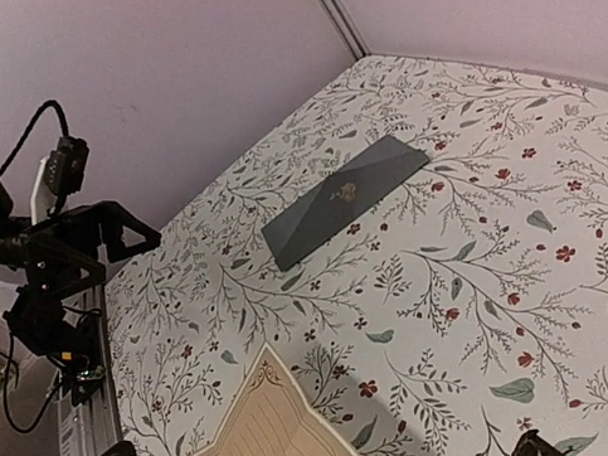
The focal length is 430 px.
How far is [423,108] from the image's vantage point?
0.58 meters

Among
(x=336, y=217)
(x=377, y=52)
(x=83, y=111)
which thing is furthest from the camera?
(x=377, y=52)

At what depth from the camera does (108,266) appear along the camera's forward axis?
818mm

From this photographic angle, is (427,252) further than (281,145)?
No

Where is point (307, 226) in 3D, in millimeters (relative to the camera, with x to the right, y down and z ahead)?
(5, -2, 534)

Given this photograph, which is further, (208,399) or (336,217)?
(336,217)

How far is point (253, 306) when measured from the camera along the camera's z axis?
0.49 m

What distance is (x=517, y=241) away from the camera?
34.8cm

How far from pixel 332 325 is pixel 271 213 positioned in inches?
9.55

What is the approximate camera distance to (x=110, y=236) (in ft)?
1.43

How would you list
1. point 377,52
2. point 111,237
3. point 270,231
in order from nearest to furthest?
point 111,237
point 270,231
point 377,52

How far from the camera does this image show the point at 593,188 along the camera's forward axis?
33.4 cm

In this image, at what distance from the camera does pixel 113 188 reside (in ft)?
2.54

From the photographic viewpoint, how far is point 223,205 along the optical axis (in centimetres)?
70.3

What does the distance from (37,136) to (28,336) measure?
1.193 ft

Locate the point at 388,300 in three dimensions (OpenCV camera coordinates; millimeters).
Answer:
(78, 67, 388)

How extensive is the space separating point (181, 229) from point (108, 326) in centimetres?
21.1

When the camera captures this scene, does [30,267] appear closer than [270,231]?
Yes

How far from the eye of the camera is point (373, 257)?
0.43m

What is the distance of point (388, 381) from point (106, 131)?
0.67 meters

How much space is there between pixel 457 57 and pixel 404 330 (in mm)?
496

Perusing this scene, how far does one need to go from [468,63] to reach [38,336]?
0.77 m

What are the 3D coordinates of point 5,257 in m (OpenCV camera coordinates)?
(-0.322, 0.028, 0.387)
